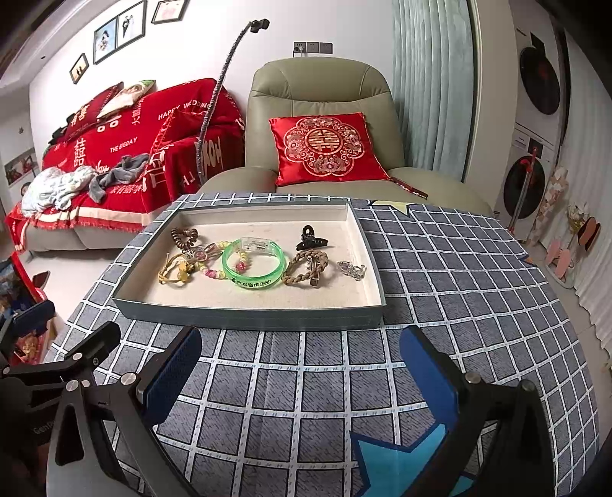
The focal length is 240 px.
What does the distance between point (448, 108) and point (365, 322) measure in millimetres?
1009

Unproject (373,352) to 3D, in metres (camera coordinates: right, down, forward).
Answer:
(0.067, 0.084, 0.196)

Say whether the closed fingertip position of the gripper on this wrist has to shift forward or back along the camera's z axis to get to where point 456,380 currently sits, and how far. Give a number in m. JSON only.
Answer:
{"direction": "back", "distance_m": 0.068}

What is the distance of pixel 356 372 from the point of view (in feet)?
0.599

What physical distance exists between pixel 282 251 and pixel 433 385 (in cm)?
23.5

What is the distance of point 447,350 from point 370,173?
2.428 feet

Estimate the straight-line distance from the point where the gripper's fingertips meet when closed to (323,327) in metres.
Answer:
0.091

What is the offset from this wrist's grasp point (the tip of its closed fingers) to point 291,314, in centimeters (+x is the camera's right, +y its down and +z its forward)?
(-0.8, 0.9, 7.0)

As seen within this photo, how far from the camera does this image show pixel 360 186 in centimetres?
72.9

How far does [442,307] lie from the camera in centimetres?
23.1

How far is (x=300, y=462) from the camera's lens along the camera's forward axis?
0.405 ft

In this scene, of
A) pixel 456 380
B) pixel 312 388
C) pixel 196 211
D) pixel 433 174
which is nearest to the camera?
pixel 456 380

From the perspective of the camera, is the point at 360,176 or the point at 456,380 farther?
the point at 360,176

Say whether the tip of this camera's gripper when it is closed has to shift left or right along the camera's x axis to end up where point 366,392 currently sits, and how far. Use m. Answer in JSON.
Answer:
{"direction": "right", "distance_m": 0.054}

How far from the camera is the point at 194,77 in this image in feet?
3.901

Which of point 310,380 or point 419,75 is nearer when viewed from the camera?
point 310,380

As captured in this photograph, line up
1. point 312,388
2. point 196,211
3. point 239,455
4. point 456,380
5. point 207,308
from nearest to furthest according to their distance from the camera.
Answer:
point 456,380, point 239,455, point 312,388, point 207,308, point 196,211

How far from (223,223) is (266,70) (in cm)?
102.9

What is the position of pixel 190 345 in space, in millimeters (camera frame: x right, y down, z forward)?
(-50, 39, 95)

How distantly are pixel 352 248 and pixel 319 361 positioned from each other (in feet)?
0.573

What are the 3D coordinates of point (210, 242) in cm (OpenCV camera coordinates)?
(-13.3, -2.7, 33.3)

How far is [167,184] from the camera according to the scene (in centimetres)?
76.6

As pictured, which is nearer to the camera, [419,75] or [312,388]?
[312,388]

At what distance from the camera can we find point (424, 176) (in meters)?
0.783

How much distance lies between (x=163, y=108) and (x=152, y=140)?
232 mm

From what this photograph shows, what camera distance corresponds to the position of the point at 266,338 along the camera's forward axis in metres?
0.212

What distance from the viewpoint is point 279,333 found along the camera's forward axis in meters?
0.218
